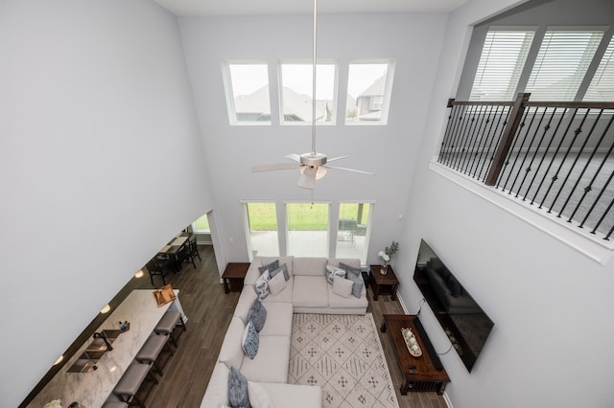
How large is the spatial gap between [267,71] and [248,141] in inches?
57.5

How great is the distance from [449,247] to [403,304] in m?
2.32

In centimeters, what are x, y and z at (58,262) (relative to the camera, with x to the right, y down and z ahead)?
(-251, 60, 217)

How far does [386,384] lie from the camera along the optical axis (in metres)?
3.67

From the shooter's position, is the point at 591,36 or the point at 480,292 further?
the point at 591,36

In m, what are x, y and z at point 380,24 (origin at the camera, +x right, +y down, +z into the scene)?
(1.36, -3.33, 3.99)

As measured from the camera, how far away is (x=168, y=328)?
156 inches

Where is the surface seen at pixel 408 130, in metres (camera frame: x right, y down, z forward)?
(2.21, -1.60, 4.70)

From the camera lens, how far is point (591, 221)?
207 centimetres

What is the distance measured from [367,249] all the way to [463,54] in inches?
178

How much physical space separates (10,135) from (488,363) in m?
5.59

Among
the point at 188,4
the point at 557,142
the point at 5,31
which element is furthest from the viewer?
the point at 557,142

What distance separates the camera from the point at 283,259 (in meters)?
5.52

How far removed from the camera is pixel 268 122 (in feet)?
15.6

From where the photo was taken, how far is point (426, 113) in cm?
455

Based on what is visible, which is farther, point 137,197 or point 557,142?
point 557,142

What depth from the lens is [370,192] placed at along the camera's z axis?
17.4ft

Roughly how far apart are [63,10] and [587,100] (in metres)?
7.92

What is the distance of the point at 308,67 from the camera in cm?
444

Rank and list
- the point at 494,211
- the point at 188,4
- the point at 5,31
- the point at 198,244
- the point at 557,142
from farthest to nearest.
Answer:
the point at 198,244 > the point at 557,142 > the point at 188,4 > the point at 494,211 > the point at 5,31

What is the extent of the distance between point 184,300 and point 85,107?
4594 millimetres

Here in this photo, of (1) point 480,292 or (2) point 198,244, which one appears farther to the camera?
(2) point 198,244

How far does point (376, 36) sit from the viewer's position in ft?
13.3
